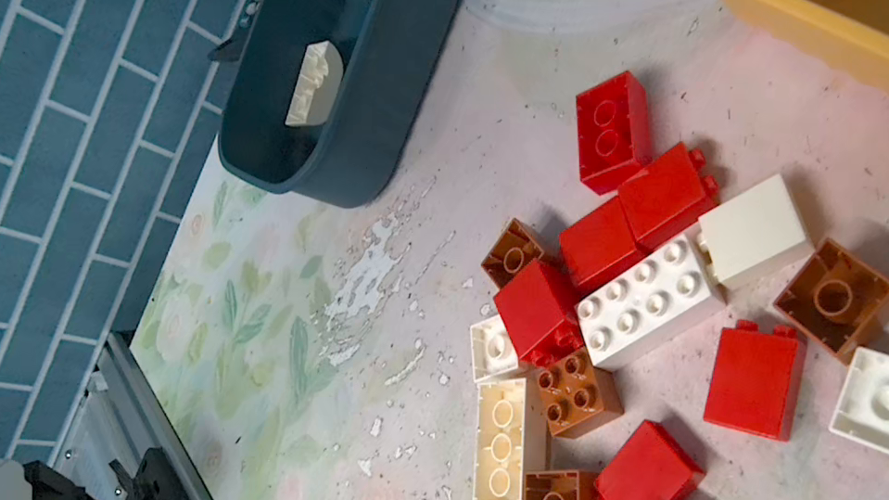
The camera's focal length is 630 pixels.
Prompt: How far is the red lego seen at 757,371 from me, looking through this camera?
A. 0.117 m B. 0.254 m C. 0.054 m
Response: B.

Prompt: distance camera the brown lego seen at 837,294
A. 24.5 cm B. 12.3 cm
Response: A.

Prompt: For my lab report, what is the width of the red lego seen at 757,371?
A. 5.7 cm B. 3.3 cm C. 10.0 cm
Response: B.

